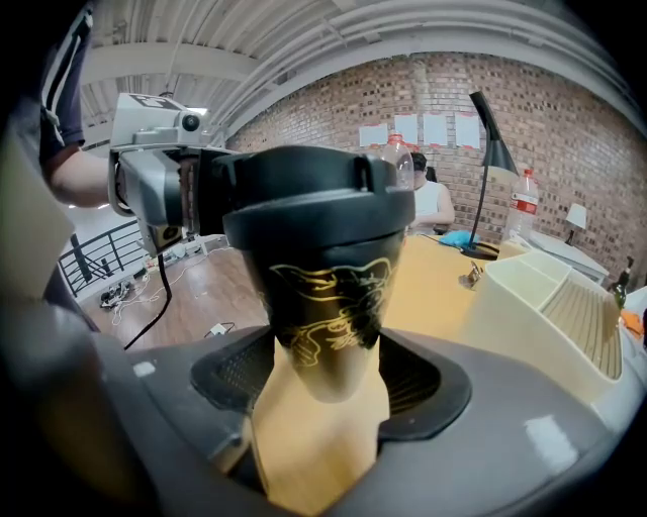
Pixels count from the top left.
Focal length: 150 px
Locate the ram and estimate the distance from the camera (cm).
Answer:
No ram in this image.
